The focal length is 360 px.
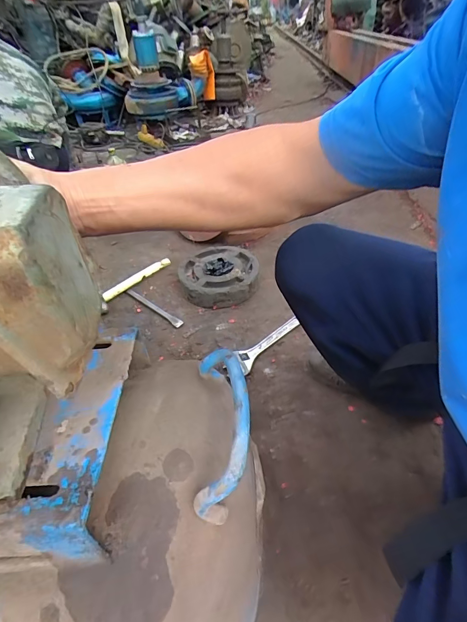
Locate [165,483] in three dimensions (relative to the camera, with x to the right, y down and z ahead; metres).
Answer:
(-0.049, 0.126, 0.259)

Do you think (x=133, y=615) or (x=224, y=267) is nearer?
(x=133, y=615)

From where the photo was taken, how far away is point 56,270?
180 millimetres

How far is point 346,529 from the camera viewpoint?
1.909 ft

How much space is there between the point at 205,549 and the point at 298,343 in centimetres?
70.9

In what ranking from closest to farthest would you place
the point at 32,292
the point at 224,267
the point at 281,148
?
the point at 32,292 < the point at 281,148 < the point at 224,267

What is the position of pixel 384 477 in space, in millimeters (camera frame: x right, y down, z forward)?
(273, 303, 648)

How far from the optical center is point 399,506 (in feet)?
1.97

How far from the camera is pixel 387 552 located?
32.2cm

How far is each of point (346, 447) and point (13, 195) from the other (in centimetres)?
70.5

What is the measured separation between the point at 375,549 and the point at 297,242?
0.49 m

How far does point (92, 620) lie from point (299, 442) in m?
0.54

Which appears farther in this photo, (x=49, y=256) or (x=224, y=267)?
(x=224, y=267)

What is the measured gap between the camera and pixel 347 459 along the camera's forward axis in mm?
689

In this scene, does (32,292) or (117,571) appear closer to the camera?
(32,292)

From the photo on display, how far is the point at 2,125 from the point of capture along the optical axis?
150.3 cm

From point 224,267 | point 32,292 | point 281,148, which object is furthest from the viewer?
point 224,267

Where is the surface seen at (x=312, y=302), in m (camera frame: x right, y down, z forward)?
(0.109, -0.012, 0.494)

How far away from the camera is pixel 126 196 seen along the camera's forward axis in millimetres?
369

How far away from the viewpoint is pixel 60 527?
0.20 metres

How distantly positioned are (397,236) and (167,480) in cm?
130.7

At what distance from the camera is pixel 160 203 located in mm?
376

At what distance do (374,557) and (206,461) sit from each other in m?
0.45
